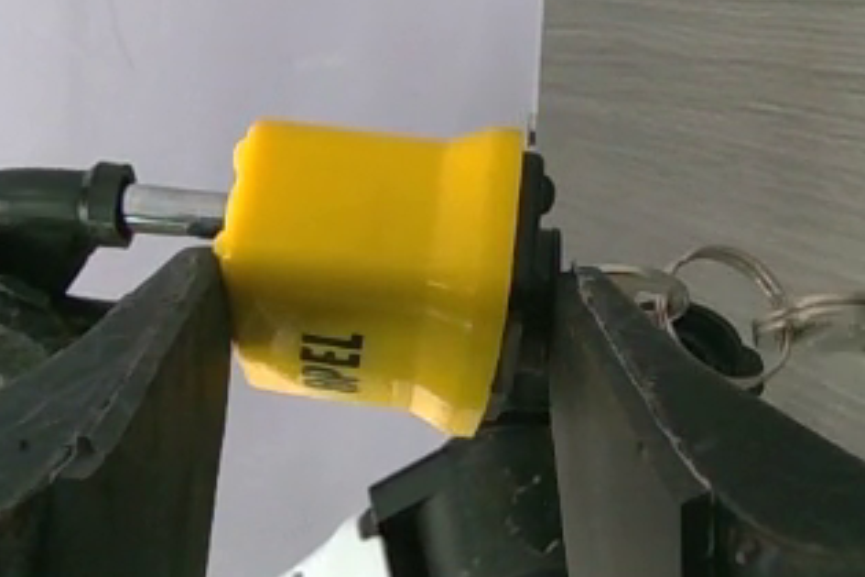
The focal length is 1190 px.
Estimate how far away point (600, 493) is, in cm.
11.4
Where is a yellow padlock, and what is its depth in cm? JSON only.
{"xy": [377, 273], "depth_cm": 13.5}
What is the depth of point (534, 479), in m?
0.406
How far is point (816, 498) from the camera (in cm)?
7.7
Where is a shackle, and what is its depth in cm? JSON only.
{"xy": [26, 215], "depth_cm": 15.2}
